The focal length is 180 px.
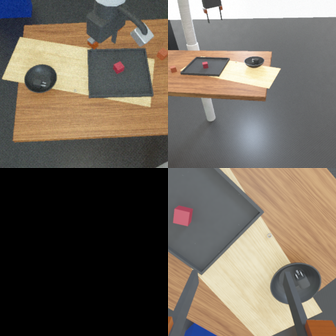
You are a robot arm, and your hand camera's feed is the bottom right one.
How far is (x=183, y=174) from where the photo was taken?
34.8cm

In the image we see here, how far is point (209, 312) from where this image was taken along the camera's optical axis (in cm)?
51.9

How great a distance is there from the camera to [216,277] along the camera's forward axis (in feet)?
1.530

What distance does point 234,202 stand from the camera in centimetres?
38.1

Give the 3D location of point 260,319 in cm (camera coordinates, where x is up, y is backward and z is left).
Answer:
(-19.9, -54.4, -2.4)

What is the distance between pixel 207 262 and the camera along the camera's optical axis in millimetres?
442

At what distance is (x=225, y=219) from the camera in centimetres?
39.6

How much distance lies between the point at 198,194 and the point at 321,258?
33.1cm

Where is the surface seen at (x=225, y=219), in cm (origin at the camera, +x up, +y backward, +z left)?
(7.3, -39.6, 5.8)

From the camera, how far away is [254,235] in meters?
0.422

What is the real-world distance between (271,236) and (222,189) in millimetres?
150

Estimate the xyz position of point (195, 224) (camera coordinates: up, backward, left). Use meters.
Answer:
(0.061, -0.396, 0.126)

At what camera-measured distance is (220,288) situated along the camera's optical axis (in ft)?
1.583

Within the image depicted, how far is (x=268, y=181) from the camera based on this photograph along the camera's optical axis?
371 mm
